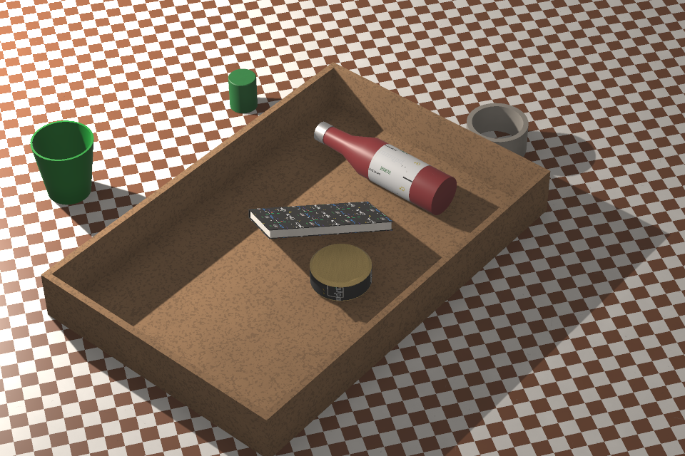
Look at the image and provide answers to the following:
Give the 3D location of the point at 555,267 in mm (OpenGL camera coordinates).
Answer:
(295, -55, -2405)

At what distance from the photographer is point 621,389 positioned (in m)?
2.237

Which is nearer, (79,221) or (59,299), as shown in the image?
(59,299)

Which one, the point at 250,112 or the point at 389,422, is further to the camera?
the point at 250,112

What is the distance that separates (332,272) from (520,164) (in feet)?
1.071

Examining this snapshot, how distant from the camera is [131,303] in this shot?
235.6 centimetres

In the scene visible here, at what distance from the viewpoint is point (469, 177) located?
2541mm

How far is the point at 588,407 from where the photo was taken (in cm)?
221.5

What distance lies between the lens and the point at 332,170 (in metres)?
2.556

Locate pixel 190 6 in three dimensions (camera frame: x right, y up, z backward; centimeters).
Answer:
(-25.2, 36.6, -286.9)

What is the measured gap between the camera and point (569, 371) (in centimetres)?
226.1

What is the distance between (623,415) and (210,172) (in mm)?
691

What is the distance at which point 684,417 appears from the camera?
220.0cm

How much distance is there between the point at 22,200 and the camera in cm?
251.7

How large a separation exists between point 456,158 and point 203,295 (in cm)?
44.4

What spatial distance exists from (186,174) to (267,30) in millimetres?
461

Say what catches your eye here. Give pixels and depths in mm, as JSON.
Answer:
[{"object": "bottle", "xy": [392, 168], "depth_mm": 2478}, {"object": "book", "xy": [320, 219], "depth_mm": 2383}]

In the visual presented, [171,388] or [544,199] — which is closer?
[171,388]
